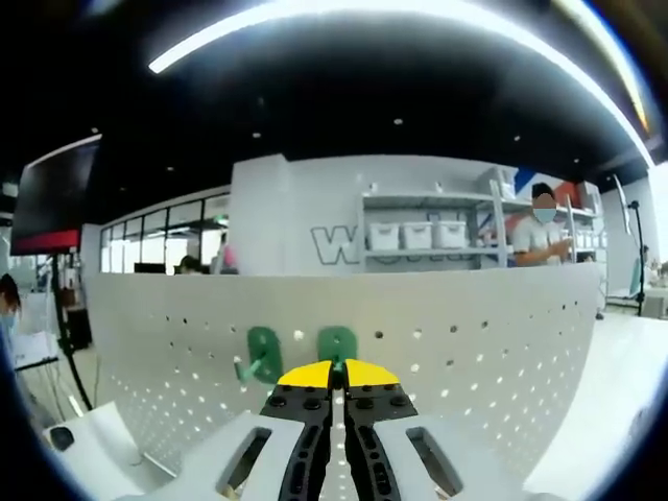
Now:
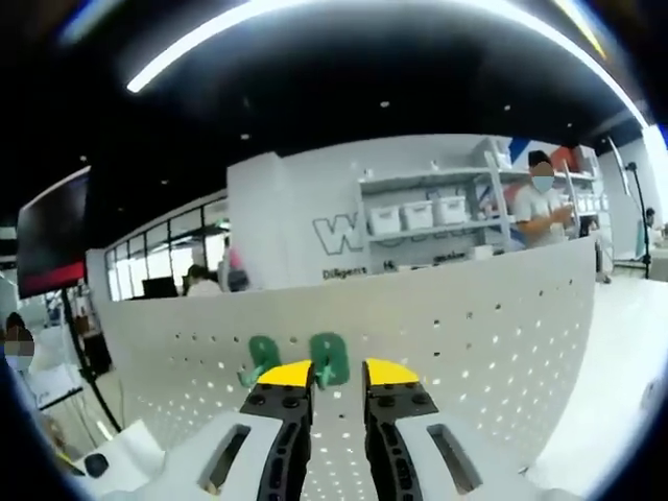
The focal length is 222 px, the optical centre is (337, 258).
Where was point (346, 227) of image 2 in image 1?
[343, 239]
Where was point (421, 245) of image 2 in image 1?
[416, 266]
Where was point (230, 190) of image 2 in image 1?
[233, 187]
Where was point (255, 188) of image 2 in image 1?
[258, 188]
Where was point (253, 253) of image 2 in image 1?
[248, 252]
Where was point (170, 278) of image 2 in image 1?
[162, 265]
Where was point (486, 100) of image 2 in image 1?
[498, 129]
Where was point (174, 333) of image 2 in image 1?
[165, 315]
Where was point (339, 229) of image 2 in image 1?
[337, 240]
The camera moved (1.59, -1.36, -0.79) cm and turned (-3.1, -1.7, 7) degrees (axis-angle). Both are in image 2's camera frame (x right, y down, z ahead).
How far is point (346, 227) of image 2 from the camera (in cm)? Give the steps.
Match in image 1: (343, 239)
Lens distortion: small
Corrected for the turn = (343, 239) rotated by (3.1, 1.7, -7) degrees = (347, 226)
Parallax in x = 347 − 346 = 1 px, too small to triangulate
Estimated depth ≈ 267.0 cm
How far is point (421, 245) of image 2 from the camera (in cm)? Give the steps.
Match in image 1: (416, 266)
Lens distortion: small
Corrected for the turn = (416, 266) rotated by (3.1, 1.7, -7) degrees = (423, 244)
Parallax in x = 423 − 421 = 2 px, too small to triangulate
Estimated depth ≈ 248.2 cm
